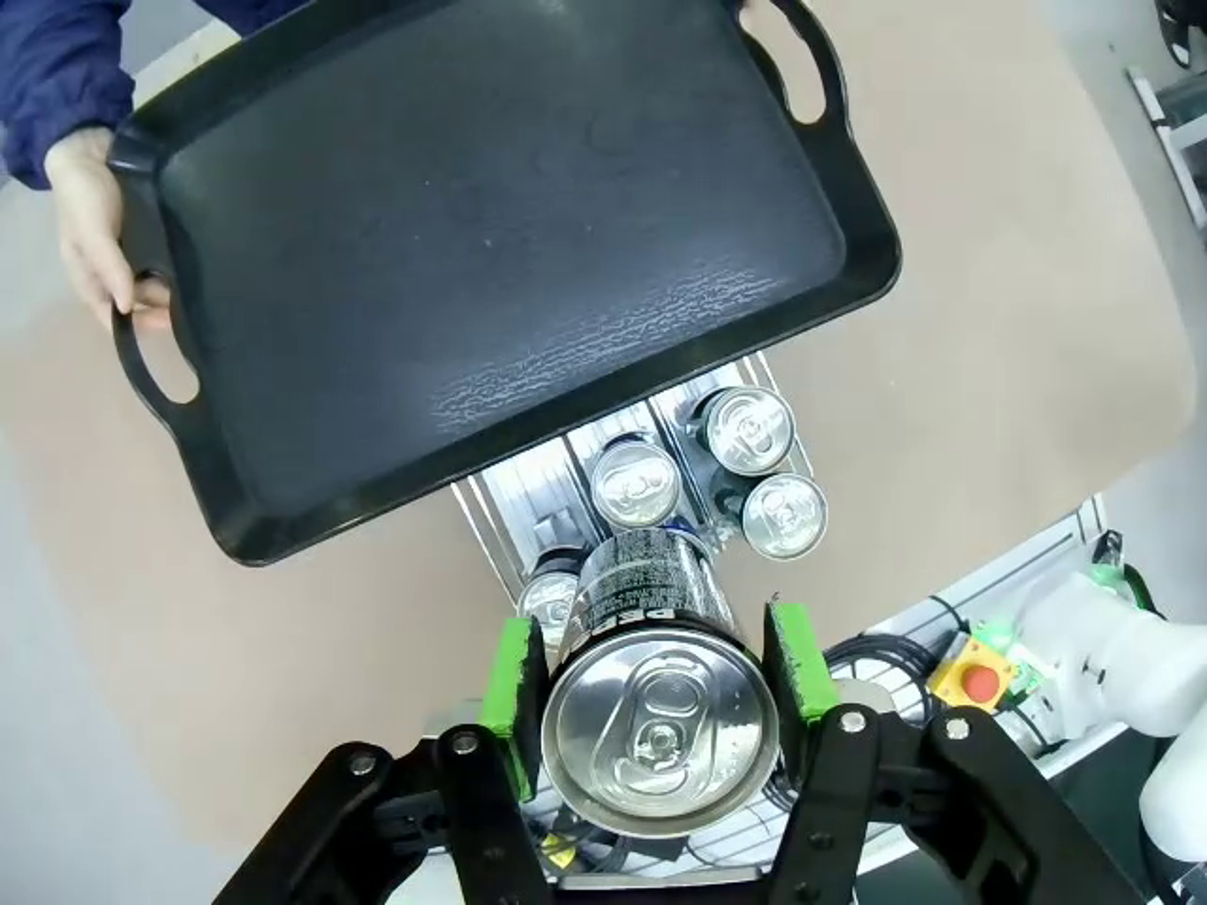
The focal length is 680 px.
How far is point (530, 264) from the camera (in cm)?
33.5
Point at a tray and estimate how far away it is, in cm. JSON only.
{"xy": [442, 227], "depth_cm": 33.2}
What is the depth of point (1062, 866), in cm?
6.5
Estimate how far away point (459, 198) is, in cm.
33.0
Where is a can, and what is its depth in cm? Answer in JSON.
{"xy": [744, 425], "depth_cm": 38.2}
